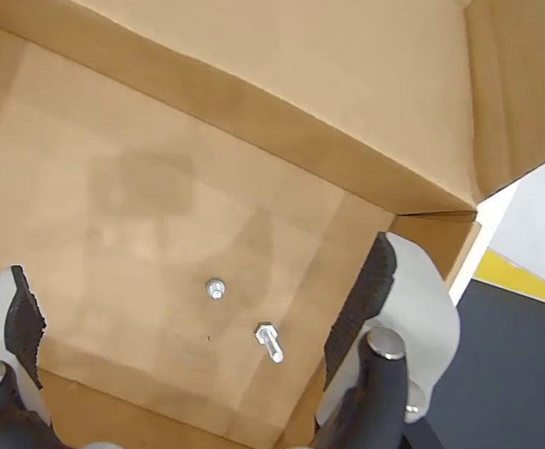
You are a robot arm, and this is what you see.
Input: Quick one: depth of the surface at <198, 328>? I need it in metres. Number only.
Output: 0.234
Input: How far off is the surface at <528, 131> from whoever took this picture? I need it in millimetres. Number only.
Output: 195
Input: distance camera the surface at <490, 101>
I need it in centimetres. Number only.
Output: 22.8
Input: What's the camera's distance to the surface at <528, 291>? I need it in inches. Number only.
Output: 44.9
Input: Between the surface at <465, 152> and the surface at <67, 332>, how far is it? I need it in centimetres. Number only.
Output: 27.4
